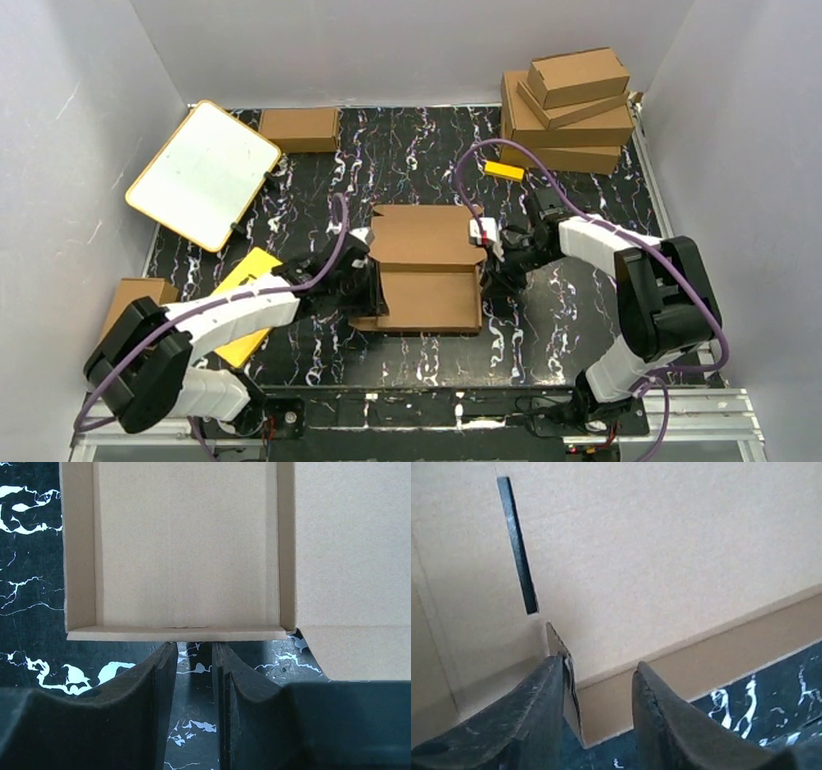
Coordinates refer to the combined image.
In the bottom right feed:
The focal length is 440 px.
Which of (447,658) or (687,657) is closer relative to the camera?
(447,658)

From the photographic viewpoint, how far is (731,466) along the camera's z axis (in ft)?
0.59

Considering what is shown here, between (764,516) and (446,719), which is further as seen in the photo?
(764,516)

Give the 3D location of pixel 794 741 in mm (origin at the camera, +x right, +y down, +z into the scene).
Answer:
(120, 85, 298)

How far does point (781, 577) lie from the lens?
22.1cm

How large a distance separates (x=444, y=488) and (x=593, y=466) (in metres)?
0.05

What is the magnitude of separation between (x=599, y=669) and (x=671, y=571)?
0.05 m

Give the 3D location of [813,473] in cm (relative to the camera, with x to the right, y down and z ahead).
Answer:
(9.1, -6.6, 20.3)

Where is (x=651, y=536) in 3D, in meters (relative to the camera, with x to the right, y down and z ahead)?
(0.014, -0.032, 0.176)

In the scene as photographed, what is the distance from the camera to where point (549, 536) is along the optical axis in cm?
15.6

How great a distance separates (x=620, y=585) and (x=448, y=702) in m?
0.08

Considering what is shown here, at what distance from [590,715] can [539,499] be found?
8.8 centimetres

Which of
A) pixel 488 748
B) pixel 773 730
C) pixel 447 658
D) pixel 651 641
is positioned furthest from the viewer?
pixel 773 730

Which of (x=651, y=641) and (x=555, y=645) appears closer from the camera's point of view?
(x=555, y=645)

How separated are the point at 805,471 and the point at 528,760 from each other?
7.11 inches

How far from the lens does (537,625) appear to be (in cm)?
16.9

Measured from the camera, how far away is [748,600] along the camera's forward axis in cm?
21.6

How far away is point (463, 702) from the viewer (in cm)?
16.8

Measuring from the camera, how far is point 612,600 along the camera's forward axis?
17.9 cm

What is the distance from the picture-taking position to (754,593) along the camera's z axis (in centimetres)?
21.6

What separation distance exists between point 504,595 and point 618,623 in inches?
2.01

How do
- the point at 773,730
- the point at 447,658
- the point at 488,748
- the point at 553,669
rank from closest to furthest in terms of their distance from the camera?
the point at 488,748 < the point at 553,669 < the point at 447,658 < the point at 773,730

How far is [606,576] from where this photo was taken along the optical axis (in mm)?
173
